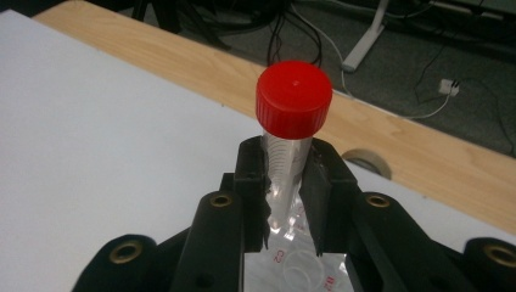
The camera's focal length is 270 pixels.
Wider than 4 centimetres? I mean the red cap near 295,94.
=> No
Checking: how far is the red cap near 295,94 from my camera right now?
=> 0.058 metres
